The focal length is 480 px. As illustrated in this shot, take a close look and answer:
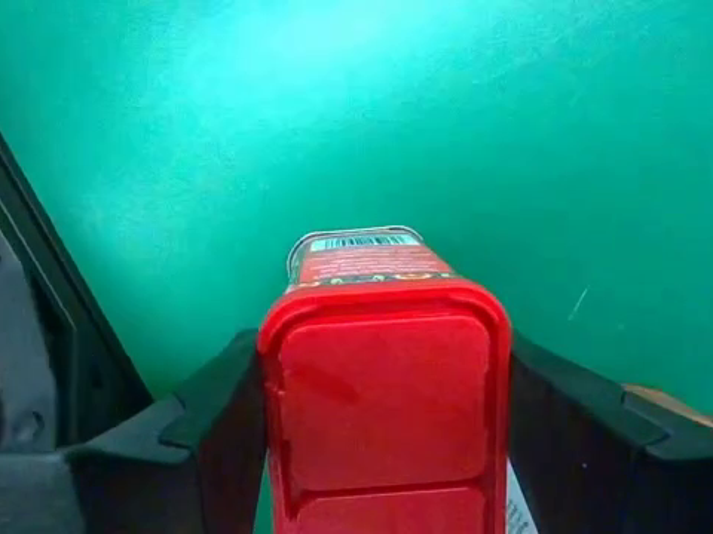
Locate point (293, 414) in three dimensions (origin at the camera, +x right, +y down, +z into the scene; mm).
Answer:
(-12, 27, 86)

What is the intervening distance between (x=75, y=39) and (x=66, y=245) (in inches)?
2.70

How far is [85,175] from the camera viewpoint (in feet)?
0.524

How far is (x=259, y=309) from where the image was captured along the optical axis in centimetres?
17.2

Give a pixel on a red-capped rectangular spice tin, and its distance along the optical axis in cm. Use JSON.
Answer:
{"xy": [383, 393], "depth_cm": 8.6}

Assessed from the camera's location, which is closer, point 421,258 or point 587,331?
point 421,258

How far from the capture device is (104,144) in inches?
6.21

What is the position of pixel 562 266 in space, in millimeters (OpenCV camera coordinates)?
(72, 0, 171)

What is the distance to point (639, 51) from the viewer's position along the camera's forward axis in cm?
15.5

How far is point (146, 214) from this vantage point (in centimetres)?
16.4

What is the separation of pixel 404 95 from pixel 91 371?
0.136m

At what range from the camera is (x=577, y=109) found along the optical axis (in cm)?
15.9

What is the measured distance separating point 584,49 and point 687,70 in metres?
0.034

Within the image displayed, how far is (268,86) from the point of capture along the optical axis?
6.09 inches

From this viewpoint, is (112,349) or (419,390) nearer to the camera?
(419,390)

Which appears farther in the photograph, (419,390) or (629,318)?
(629,318)

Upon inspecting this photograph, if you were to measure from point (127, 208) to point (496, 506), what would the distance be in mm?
144

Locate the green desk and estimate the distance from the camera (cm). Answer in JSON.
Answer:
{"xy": [599, 134], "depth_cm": 16.1}

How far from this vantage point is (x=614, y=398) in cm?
7.3
